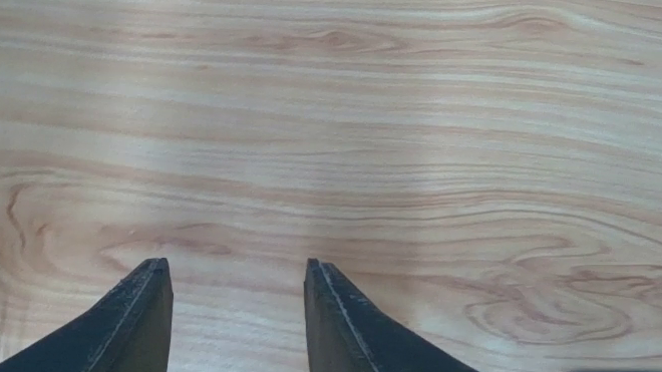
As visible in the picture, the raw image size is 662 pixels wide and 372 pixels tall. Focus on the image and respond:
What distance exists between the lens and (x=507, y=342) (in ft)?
0.678

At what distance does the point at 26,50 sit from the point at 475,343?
195 millimetres

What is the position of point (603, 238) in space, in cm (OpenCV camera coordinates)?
(8.1, 1.6, 20.8)

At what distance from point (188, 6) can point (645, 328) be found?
7.21 inches

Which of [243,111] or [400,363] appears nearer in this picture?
[400,363]

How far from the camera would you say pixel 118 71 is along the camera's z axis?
0.234 m

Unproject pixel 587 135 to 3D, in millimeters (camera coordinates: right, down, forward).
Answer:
(78, -15, 213)

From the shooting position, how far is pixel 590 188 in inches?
8.30

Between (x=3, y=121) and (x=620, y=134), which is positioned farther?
(x=3, y=121)

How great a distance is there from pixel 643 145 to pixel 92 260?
185mm

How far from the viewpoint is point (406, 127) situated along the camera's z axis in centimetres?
21.9

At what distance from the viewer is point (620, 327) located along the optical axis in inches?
8.03

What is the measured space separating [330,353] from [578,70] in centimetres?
15.2

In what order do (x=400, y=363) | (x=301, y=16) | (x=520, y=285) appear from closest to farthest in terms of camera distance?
(x=400, y=363) < (x=520, y=285) < (x=301, y=16)

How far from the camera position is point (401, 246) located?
214mm

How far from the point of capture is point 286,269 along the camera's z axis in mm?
217

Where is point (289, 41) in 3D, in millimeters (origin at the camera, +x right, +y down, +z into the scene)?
(-15, -50, 228)

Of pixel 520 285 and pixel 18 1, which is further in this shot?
pixel 18 1

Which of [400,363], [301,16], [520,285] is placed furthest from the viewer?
[301,16]

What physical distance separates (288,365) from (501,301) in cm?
7.0

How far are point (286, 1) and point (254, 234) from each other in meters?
0.083

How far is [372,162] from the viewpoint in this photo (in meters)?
0.219

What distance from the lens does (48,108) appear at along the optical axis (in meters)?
0.235
